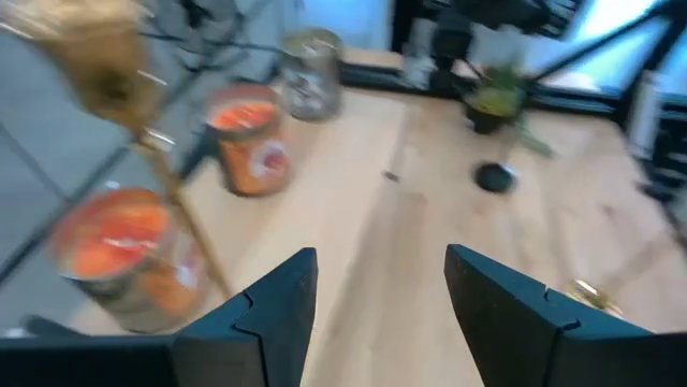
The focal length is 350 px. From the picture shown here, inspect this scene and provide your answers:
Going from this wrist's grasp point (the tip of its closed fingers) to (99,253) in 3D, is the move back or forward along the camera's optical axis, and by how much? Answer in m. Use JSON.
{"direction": "forward", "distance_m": 0.127}

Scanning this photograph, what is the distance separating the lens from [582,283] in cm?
46.8

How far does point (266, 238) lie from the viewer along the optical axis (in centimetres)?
32.9

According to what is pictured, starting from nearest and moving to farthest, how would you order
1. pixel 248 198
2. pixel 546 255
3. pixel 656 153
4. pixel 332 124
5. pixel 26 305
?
1. pixel 248 198
2. pixel 332 124
3. pixel 546 255
4. pixel 656 153
5. pixel 26 305

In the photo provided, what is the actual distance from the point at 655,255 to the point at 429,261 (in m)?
0.333

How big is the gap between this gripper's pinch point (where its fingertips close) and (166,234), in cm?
17.3

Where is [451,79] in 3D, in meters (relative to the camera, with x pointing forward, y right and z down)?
(0.735, 0.222, -0.251)

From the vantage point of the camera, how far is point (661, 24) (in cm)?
59.3

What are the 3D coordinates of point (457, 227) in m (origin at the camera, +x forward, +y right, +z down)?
(0.528, 0.169, 0.045)

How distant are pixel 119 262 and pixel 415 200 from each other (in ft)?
1.397

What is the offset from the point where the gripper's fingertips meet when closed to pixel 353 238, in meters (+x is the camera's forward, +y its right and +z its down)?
(0.222, -0.003, 0.020)

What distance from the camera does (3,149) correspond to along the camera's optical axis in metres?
1.928

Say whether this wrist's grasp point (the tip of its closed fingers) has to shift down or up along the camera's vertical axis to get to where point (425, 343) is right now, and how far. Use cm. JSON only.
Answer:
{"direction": "down", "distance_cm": 15.5}

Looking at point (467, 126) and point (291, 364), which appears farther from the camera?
point (467, 126)

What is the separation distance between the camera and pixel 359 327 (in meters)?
0.425

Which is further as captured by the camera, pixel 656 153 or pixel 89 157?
pixel 89 157

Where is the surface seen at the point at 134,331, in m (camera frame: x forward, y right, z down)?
(0.269, -0.165, 0.105)

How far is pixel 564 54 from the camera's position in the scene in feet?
2.246

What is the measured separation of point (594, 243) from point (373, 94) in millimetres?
494

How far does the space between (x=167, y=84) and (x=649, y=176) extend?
2.628 metres

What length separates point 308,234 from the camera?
1.094ft

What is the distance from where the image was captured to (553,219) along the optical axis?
0.541 m

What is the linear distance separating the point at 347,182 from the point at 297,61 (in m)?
0.148

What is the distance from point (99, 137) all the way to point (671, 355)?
2486 mm

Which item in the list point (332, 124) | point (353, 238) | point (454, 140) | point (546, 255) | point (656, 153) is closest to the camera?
point (353, 238)

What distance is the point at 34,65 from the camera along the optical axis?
251.6 cm
